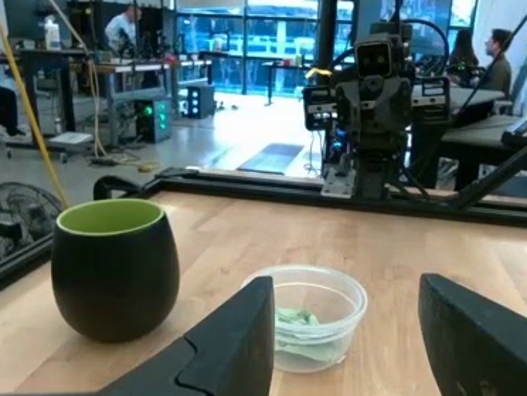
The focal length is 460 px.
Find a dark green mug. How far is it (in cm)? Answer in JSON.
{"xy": [116, 276], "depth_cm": 35.6}
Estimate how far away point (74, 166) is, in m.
4.221
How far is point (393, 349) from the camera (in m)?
0.404
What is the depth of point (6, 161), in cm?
418.5
